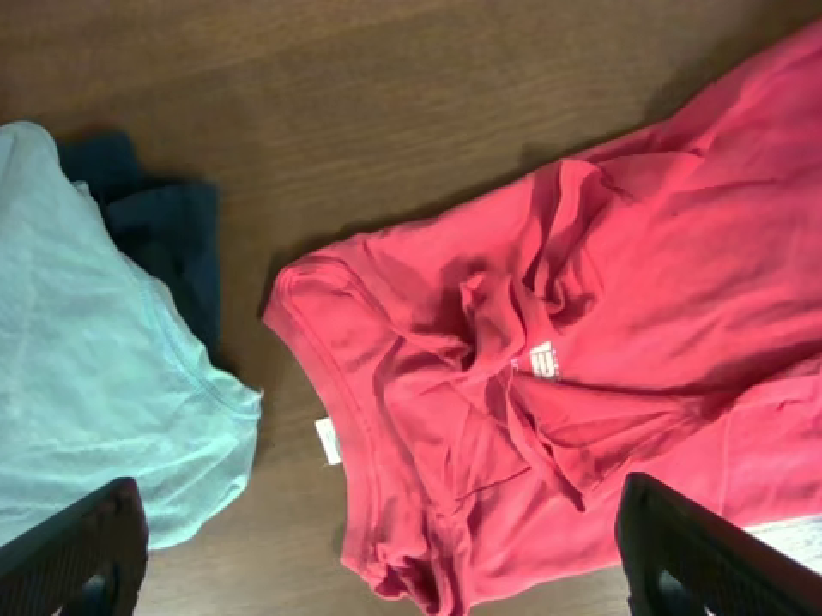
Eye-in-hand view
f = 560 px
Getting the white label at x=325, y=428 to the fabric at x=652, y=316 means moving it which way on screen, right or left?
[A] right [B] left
A

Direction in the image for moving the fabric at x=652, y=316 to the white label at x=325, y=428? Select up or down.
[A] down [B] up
A

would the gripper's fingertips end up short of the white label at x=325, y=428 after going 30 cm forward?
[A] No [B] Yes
A

